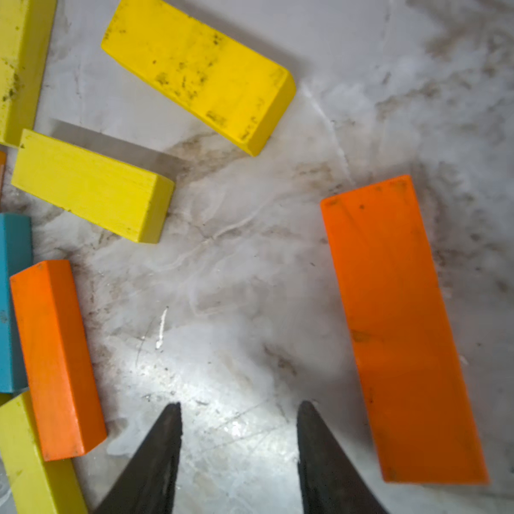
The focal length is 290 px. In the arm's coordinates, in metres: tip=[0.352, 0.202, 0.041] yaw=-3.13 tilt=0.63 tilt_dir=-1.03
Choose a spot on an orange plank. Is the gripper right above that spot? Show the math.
Orange plank: pixel (400, 330)
Where the gripper would land: (263, 391)
Offset right in the image ≈ 0.048 m
Offset up in the image ≈ 0.028 m
Image right, in the arm's axes = (cos(yaw), sin(yaw)) = (cos(-3.13), sin(-3.13)) = (-1.000, -0.012)
Image up, in the arm's axes = (-sin(yaw), cos(yaw)) = (0.012, -1.000)
Move = offset right * image right + offset up * image up = 0.048 * (-1.000, -0.012) + 0.028 * (0.012, -1.000) = (-0.048, -0.029) m
New position = tip + move = (0.352, 0.202) + (-0.048, -0.029) = (0.304, 0.173) m
Length of the move = sqrt((-0.048)^2 + (-0.029)^2) = 0.056 m
Lined up (within 0.02 m)? 0.056 >= 0.02, so no
